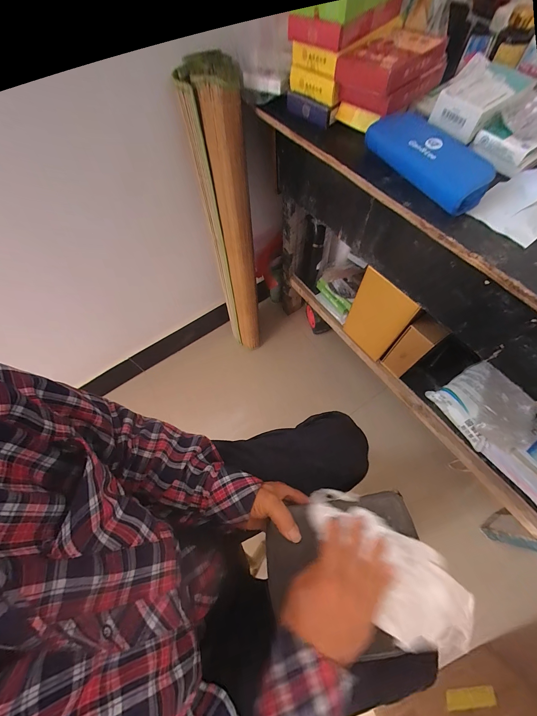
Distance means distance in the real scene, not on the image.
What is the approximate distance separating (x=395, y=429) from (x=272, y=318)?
2.065 feet

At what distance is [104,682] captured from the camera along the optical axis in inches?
8.18

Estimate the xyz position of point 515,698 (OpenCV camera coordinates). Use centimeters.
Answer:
(49.1, 67.7, 54.5)

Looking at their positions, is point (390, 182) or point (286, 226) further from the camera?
point (286, 226)

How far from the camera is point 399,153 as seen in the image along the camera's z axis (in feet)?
1.224

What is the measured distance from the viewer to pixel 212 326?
1.121 m

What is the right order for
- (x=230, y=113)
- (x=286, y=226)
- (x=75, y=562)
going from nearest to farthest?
1. (x=75, y=562)
2. (x=230, y=113)
3. (x=286, y=226)

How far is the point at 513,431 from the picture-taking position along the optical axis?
61.2 cm

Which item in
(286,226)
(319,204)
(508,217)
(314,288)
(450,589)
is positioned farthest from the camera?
(314,288)

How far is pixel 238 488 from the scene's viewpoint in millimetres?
392

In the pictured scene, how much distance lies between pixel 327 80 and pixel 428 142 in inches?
7.61

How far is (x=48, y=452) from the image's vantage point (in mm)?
244

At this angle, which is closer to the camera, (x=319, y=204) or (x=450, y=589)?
(x=450, y=589)

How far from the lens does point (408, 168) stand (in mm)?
371

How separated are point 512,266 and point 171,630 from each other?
0.525m

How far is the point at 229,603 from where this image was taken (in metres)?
0.462

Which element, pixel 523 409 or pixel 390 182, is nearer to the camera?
pixel 390 182

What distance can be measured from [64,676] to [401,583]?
31.8 centimetres

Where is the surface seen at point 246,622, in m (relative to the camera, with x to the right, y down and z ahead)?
(-0.037, 0.431, 0.444)

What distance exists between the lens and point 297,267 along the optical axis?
0.905 metres

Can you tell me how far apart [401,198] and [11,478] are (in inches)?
20.18

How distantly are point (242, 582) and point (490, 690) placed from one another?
1.986 ft

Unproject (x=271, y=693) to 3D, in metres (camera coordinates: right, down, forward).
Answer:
(0.002, 0.306, 0.248)
